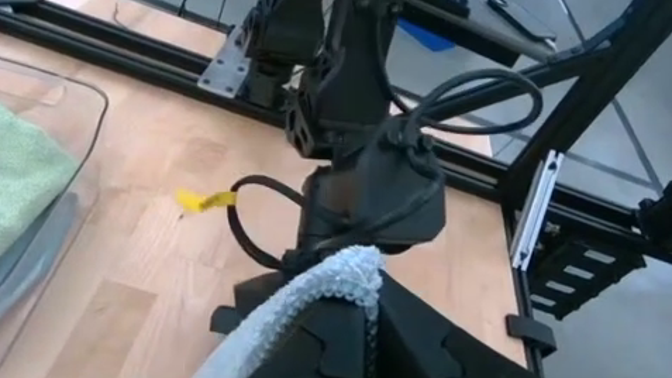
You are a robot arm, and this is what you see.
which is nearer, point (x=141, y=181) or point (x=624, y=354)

point (x=141, y=181)

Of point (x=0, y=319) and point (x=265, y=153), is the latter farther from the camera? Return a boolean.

true

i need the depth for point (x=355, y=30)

32.3cm

